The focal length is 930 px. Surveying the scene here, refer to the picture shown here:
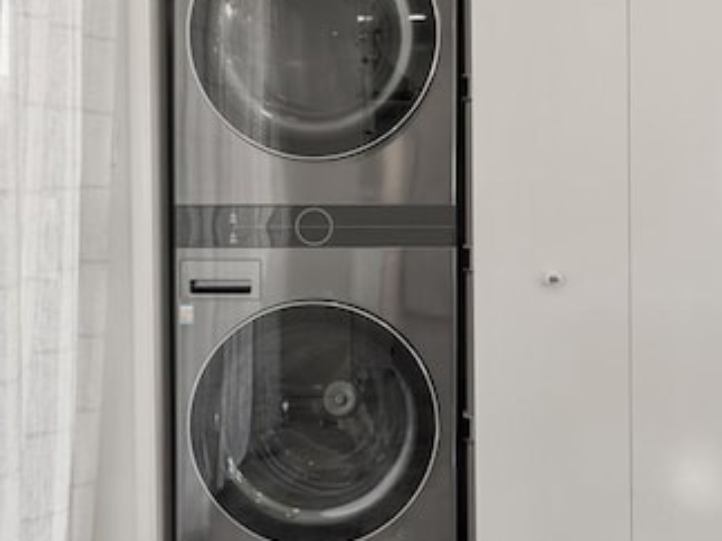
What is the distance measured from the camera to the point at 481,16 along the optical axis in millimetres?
2302

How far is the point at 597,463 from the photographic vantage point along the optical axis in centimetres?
237

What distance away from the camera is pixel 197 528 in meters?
2.47

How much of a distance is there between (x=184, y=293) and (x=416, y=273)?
0.59 meters

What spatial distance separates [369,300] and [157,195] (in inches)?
24.0

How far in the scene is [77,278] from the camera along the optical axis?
2.21 metres

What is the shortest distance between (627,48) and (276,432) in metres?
1.33

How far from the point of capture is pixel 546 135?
2311mm

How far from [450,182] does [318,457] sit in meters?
0.79

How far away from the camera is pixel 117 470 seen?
96.7 inches

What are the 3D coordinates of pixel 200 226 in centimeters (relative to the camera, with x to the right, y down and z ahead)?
(-41, -11, 241)

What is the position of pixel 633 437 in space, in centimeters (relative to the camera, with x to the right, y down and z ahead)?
(70, 43, 236)

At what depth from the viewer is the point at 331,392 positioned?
95.0 inches

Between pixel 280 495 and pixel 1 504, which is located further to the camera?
pixel 280 495

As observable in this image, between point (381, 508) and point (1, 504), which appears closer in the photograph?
point (1, 504)

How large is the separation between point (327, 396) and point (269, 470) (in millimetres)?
244

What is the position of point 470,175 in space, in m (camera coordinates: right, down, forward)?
(0.29, -0.25, 2.38)

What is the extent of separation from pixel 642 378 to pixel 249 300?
3.37 ft

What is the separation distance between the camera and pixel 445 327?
7.81 ft

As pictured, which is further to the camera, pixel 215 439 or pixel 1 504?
pixel 215 439

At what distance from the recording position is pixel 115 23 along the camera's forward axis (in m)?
2.30
